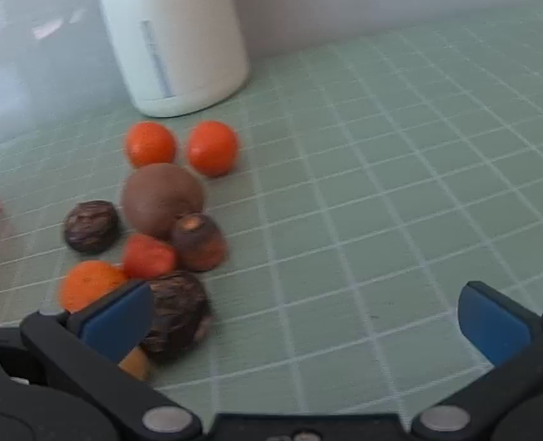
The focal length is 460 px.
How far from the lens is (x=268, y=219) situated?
29.0cm

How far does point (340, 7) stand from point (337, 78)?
0.479ft

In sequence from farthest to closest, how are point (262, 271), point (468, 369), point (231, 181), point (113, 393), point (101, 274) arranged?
1. point (231, 181)
2. point (262, 271)
3. point (101, 274)
4. point (468, 369)
5. point (113, 393)

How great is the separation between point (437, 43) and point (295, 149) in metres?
0.227

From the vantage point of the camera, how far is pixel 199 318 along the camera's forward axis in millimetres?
215

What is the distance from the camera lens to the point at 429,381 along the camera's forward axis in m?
0.177

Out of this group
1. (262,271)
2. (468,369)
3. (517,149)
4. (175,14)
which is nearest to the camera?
(468,369)

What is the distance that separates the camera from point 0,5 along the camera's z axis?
1.531 feet

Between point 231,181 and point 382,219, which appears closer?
point 382,219

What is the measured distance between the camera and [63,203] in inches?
14.53

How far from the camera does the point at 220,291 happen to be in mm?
250

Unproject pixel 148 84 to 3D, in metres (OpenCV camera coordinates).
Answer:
(-0.119, -0.127, 0.426)

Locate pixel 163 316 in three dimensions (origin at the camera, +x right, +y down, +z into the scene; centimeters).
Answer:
(-4.9, 4.4, 20.9)

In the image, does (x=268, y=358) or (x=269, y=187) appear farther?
(x=269, y=187)

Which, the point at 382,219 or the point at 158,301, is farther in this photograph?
the point at 382,219

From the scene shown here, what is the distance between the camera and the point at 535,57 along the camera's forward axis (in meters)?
0.380

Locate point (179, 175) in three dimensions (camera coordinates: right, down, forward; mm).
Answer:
(-56, -26, 280)

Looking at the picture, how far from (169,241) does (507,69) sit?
32.8 cm

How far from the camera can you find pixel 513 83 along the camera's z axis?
35.0cm

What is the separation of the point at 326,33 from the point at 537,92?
0.279 meters

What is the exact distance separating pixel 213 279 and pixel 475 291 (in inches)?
6.59

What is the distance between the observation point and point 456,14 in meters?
0.516

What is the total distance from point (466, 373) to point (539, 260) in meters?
0.075
